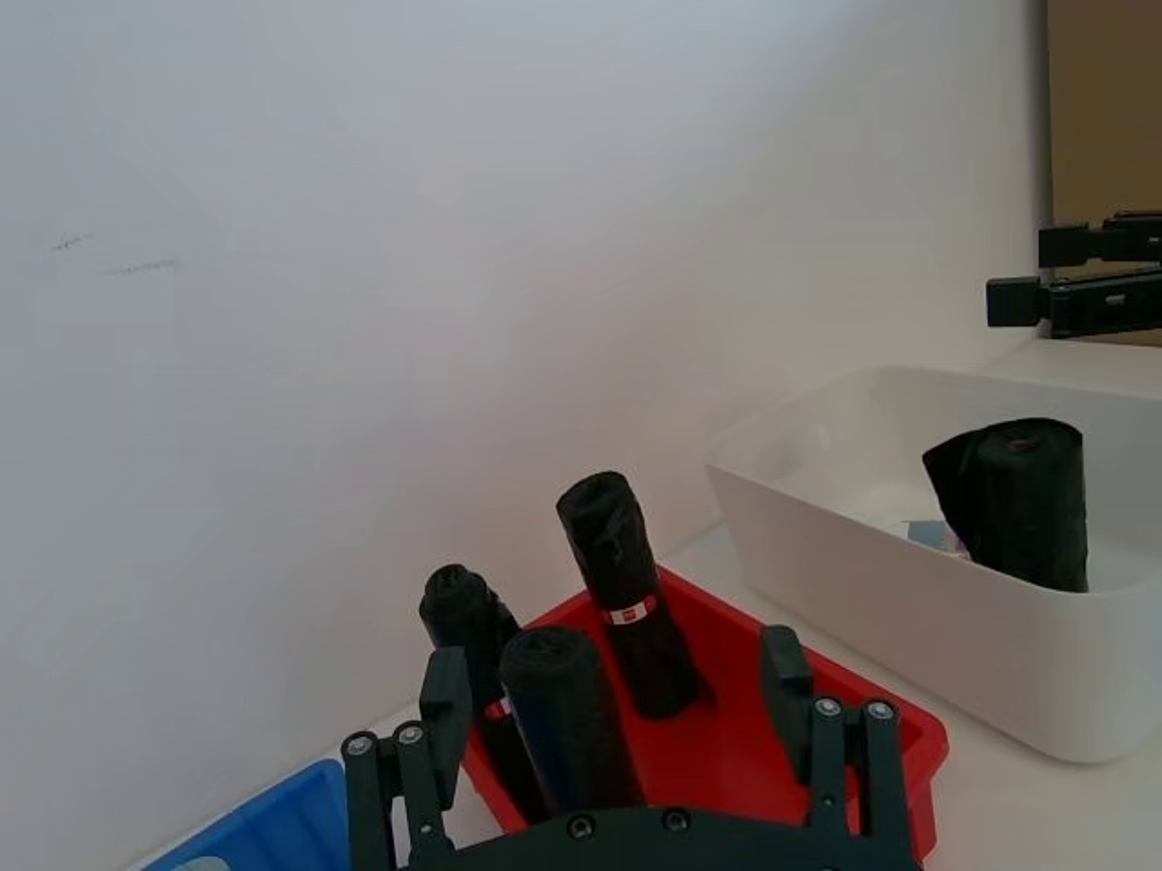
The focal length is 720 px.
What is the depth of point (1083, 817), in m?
0.330
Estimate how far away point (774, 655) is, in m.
0.170
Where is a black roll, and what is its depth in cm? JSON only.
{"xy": [600, 508], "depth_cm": 39.6}
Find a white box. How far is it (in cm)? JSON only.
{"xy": [821, 481], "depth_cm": 60.1}
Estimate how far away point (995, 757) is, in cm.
36.7
